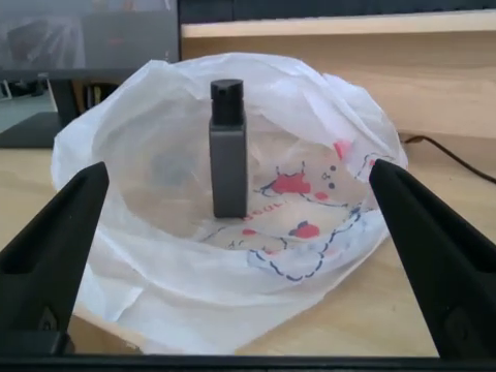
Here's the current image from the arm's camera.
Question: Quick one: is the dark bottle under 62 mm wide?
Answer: Yes

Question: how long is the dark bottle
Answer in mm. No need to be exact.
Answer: 138

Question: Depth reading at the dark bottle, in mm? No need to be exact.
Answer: 321

